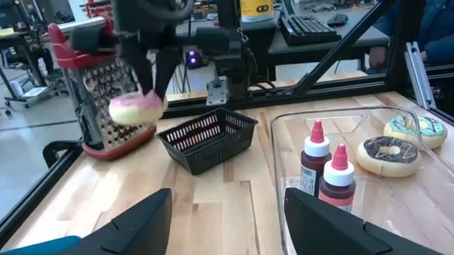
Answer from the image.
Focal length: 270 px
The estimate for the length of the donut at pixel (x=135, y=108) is 68 millimetres.
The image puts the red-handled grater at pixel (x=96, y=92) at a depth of 486 millimetres.
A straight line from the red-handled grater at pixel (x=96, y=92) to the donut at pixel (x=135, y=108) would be 212 millimetres long.
